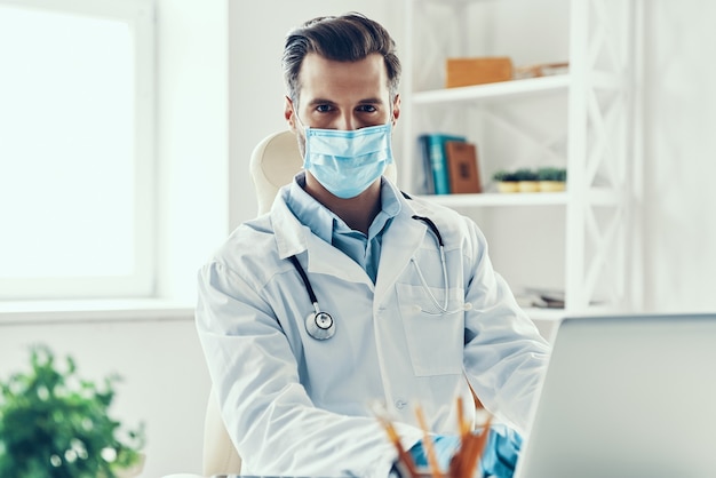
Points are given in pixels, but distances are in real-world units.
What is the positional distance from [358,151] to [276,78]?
1450 mm

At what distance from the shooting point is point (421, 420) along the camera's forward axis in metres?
0.66

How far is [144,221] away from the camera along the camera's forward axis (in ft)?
10.6

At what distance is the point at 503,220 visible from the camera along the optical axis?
341 centimetres

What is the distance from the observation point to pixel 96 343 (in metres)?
2.75

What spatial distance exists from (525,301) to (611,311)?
0.89 feet

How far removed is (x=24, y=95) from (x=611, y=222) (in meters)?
1.88

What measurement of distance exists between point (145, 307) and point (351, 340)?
4.55 ft

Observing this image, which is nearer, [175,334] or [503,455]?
[503,455]

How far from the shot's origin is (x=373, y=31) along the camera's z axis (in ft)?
5.68

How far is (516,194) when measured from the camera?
10.1 ft

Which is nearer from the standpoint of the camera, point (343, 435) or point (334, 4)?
point (343, 435)

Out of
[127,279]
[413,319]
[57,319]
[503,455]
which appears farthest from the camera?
[127,279]

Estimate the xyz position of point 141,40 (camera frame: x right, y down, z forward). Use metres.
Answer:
(-0.72, -0.66, 3.21)

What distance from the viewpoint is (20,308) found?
276 centimetres

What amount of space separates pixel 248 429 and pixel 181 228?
187 cm

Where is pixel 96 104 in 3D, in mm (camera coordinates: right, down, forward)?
(-854, -439, 3176)

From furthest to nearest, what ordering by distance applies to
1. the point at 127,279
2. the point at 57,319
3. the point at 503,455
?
the point at 127,279 > the point at 57,319 > the point at 503,455

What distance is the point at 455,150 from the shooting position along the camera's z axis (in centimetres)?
334

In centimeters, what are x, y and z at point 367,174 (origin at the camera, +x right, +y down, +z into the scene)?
(2, -12, 177)

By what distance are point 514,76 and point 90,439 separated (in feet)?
8.95

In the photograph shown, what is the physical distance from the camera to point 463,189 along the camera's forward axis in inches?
131

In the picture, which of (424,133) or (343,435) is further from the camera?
(424,133)
